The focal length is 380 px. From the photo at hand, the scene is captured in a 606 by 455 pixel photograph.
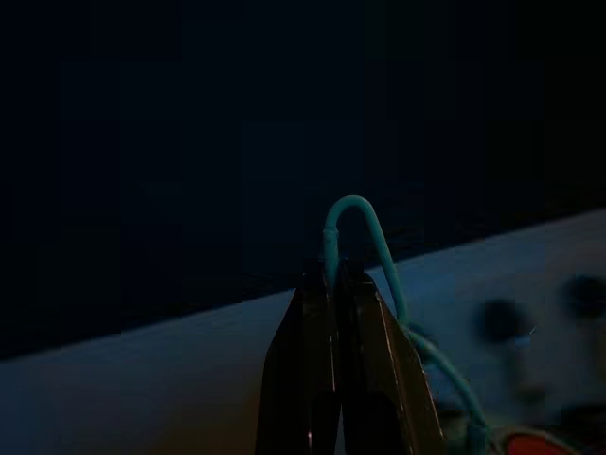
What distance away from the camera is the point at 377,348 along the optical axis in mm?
71

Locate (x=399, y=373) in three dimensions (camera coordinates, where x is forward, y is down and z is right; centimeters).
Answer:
(6.8, 2.6, 1.7)

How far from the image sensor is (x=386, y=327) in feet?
0.248

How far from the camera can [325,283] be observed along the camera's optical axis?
0.088m

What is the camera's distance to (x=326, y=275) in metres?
0.093

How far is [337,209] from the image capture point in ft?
0.421

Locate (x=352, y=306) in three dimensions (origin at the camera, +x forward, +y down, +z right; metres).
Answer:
(0.079, 0.016, 0.010)

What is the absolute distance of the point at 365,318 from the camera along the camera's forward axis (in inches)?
3.01

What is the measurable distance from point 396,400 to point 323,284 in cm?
3.1

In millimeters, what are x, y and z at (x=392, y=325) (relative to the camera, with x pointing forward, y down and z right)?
(77, 20, 18)

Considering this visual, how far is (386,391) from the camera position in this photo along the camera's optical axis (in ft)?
0.210

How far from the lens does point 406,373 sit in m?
0.069

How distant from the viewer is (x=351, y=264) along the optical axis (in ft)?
0.309
